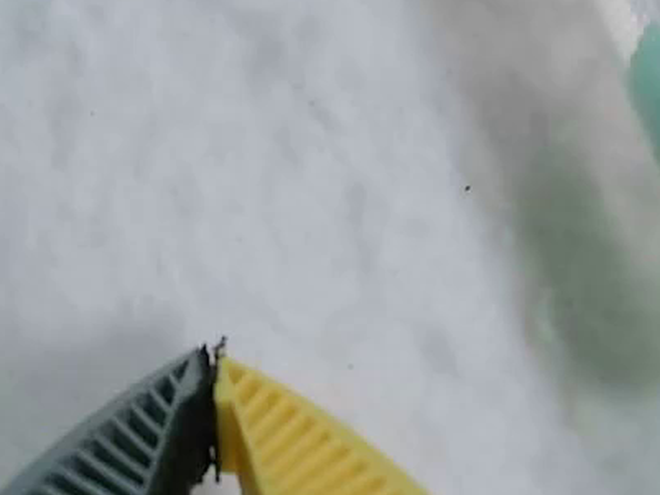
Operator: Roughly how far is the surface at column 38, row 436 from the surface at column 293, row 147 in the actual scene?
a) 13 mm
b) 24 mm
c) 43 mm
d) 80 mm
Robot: d
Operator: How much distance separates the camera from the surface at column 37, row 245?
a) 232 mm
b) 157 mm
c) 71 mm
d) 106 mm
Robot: b
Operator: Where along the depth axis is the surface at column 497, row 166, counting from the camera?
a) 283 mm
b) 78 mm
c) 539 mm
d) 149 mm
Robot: d
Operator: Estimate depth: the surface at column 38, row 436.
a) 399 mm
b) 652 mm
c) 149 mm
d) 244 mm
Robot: c
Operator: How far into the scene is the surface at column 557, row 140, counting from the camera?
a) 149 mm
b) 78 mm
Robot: a
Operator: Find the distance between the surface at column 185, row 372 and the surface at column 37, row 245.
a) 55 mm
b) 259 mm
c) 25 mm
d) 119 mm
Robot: a
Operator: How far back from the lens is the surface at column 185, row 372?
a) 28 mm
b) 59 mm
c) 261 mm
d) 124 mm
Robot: d
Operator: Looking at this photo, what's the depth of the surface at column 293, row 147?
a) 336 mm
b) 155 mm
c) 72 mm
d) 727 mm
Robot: b
